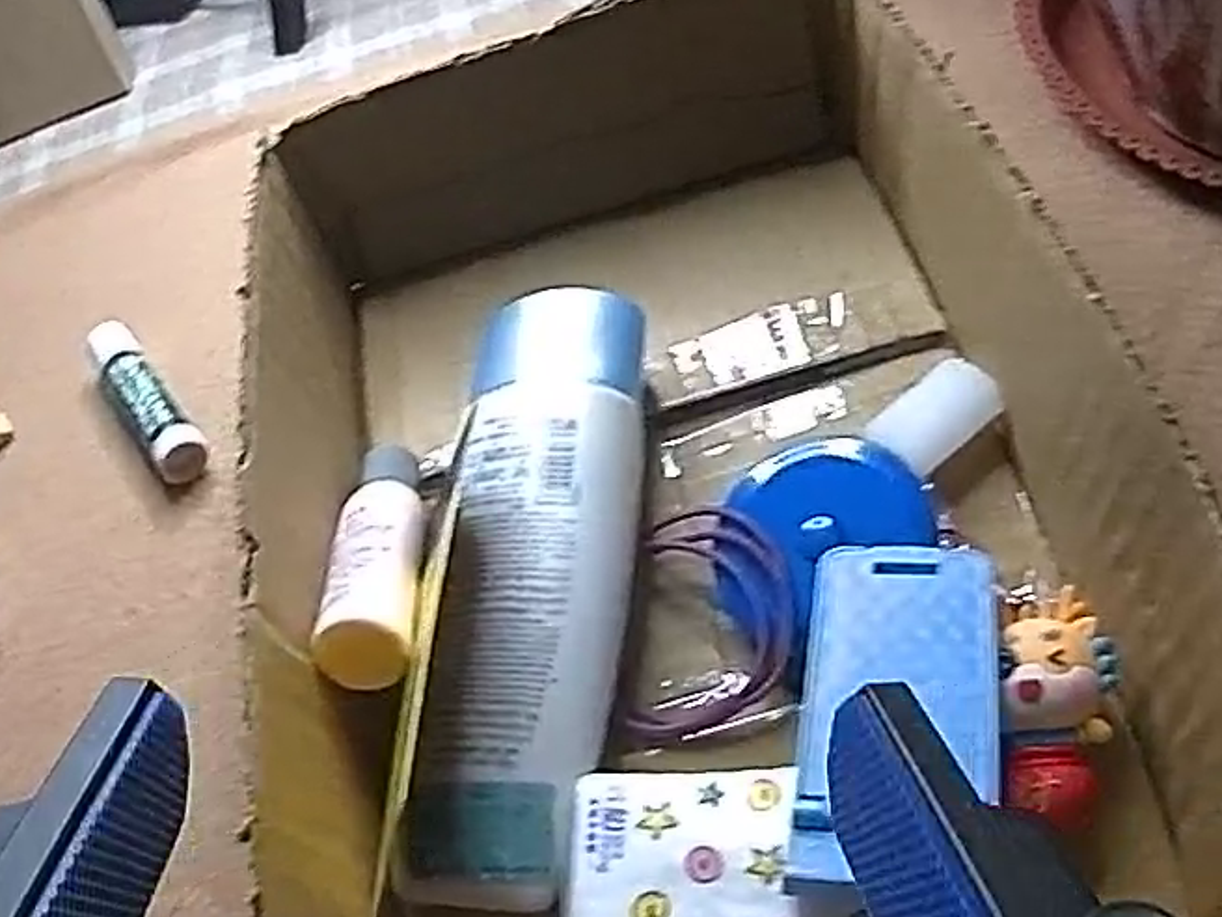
Query: Give your best guess for how wide the spray can at pixel 544,515 is. I need it in cm. No need to be exact.
Result: 4cm
Query: The spray can at pixel 544,515 or the cardboard box at pixel 708,151, which one's closer?
Result: The spray can
Query: Q: distance between the cardboard box at pixel 708,151 and the spray can at pixel 544,515 in cm? No need to be exact.
Result: 14cm
